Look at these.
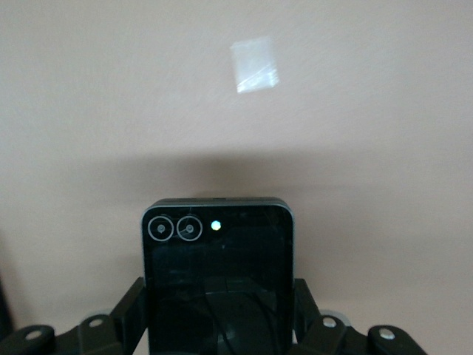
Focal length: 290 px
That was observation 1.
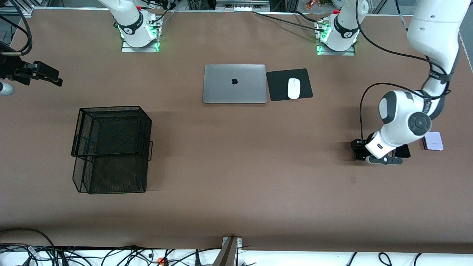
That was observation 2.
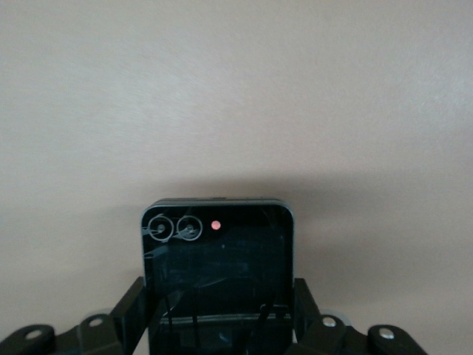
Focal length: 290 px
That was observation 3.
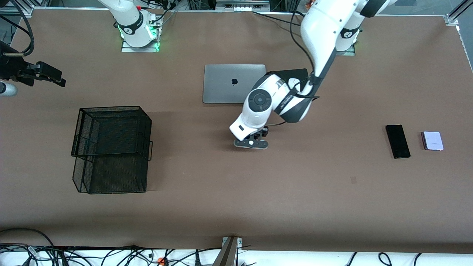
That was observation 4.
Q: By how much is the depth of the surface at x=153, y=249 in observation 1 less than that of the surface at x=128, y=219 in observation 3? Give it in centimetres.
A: 5.8 cm
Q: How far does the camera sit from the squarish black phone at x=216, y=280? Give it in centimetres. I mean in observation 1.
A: About 14.0 cm
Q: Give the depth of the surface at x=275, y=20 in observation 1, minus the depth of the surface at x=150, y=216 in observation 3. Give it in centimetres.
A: 4.2 cm
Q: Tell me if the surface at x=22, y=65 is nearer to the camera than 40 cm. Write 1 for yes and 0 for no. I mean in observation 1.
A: 1
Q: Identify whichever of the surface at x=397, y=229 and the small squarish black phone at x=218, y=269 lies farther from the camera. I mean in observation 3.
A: The surface at x=397, y=229
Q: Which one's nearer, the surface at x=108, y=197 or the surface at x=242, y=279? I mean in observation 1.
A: The surface at x=242, y=279
